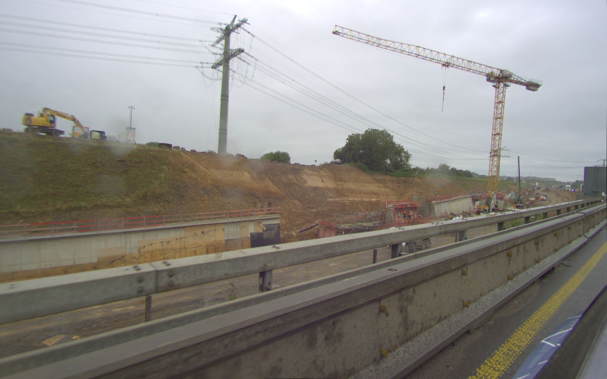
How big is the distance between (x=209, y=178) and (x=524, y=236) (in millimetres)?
47019

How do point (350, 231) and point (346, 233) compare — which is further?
point (346, 233)

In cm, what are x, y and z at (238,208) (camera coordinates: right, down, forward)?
(-872, 315, 4461)

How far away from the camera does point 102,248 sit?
31639 mm

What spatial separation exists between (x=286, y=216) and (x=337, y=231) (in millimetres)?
13629

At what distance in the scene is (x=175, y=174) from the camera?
45.8 metres

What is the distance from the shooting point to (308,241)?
54.4 metres

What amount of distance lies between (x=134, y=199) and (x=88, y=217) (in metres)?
5.54

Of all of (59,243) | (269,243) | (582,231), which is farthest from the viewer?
(269,243)

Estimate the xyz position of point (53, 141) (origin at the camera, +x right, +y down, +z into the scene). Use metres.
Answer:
(-32.59, -5.72, 41.61)

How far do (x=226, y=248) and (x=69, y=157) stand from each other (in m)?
23.2

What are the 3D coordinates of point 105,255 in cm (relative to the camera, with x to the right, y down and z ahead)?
(-1964, 674, 3172)

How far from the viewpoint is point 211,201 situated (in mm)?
43681

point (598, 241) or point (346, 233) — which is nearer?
point (598, 241)

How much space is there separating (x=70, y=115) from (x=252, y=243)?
34006 millimetres

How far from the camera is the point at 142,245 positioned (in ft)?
111

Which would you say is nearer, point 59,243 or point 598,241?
point 598,241

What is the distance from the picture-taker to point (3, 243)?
27297mm

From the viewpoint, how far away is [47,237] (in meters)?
28.8

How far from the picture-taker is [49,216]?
31972mm

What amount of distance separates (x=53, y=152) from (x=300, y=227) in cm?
3856

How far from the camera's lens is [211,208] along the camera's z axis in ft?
139

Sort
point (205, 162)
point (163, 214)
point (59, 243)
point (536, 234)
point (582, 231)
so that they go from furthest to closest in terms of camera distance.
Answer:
point (205, 162) → point (163, 214) → point (59, 243) → point (582, 231) → point (536, 234)
